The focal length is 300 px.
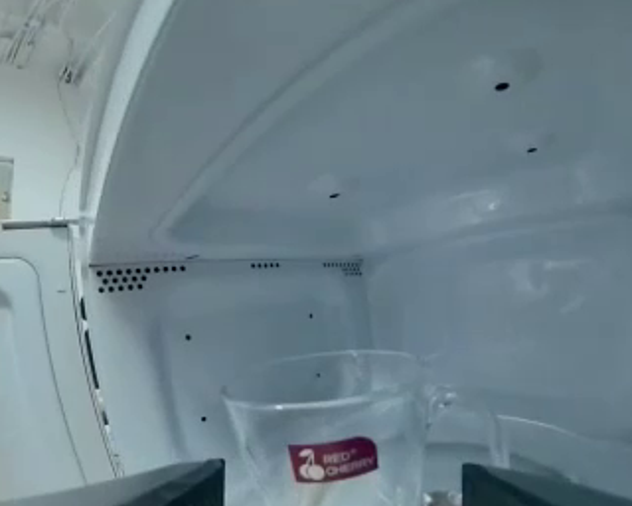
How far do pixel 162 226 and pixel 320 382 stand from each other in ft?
0.72

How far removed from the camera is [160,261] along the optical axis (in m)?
0.19

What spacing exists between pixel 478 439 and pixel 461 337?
99mm

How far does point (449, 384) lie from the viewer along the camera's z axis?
263 mm

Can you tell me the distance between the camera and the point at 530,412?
19.7cm

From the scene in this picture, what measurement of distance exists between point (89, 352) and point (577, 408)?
36.1 cm

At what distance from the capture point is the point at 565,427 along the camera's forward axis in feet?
0.55

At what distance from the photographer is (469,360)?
0.25 m

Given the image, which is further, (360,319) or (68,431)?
(360,319)

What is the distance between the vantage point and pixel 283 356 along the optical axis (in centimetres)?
26.8

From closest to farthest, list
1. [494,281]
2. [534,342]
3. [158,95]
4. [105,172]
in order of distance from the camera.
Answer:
[158,95]
[105,172]
[534,342]
[494,281]

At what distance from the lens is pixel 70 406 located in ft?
0.46

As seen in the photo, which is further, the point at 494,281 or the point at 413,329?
the point at 413,329

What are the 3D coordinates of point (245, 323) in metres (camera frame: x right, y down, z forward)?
(-0.060, 0.058, 0.244)

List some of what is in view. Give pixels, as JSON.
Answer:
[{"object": "clear glass cup", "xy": [332, 481]}]

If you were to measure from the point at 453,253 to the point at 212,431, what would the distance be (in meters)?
0.26

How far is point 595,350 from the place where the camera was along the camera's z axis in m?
0.17

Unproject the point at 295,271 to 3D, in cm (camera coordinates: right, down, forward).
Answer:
(-2.0, 1.8, 28.6)
